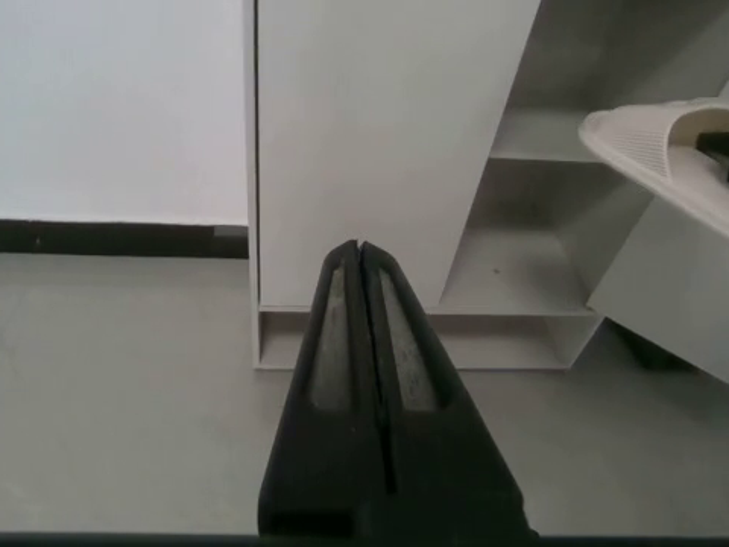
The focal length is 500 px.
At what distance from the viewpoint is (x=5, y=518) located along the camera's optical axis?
51.1cm

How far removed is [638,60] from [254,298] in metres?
0.556

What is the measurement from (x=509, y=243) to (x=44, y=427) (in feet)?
2.297

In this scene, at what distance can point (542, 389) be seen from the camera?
77.0 cm

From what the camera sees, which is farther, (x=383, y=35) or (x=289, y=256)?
(x=289, y=256)

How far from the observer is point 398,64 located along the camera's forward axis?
1.456 feet

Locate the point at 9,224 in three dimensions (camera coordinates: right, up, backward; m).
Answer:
(-0.577, 0.081, -0.746)

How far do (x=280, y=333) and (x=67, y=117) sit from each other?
437 millimetres

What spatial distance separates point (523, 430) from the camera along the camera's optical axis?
0.714 meters

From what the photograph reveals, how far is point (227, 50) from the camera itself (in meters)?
0.652

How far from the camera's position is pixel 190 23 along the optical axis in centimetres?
62.5

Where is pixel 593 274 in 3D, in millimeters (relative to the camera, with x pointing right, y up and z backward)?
(310, -1, -704)

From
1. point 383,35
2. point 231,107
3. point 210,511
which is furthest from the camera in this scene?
point 231,107

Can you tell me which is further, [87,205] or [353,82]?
[87,205]

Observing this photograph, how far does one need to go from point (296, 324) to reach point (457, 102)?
0.398 metres

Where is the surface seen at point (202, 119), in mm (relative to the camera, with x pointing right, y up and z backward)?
(-238, 226, -703)

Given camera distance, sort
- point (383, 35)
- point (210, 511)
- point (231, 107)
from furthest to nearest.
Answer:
point (231, 107) > point (210, 511) > point (383, 35)

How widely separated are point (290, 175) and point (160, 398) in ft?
1.216

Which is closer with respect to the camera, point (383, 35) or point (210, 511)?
point (383, 35)

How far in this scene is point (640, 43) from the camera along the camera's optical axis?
635 millimetres

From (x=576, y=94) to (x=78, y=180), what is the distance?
75.6 centimetres

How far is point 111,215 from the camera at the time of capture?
774 mm

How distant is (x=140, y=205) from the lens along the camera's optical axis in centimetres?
77.3
